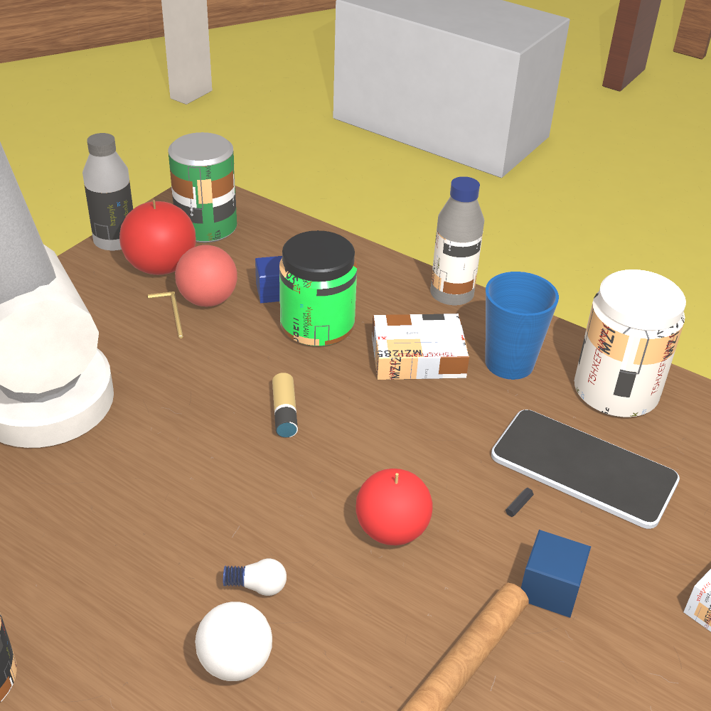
Any idea how far the point at (266, 173) is from the jar @ (630, 343)? (Unit: cm) A rough figure will do. Leave out the unit. Answer: 200
Say how far the point at (482, 279) is from the phone @ (586, 468). (Unit: cm) A rough figure will do. Leave out the unit. Answer: 156
the depth at the jar @ (630, 343)? (Unit: cm) A rough figure will do. Leave out the unit. Answer: 92
Who is nearer to the camera, the point at (350, 266) or the point at (482, 279)? Answer: point at (350, 266)
How far does the camera sit from the ball @ (205, 275)? (Unit: cm) A rough figure will do. Leave out the unit. Answer: 105
What's the camera depth reading for the phone @ (586, 468)? (Unit: cm) A rough figure will do. Leave out the unit. Answer: 92
closer to camera: the point at (470, 278) or the point at (298, 195)? Answer: point at (470, 278)
Estimate the true distance between the ball @ (205, 275) and the point at (470, 278). (Unit: cm) A rough figure will do. Leave out the unit. Answer: 29
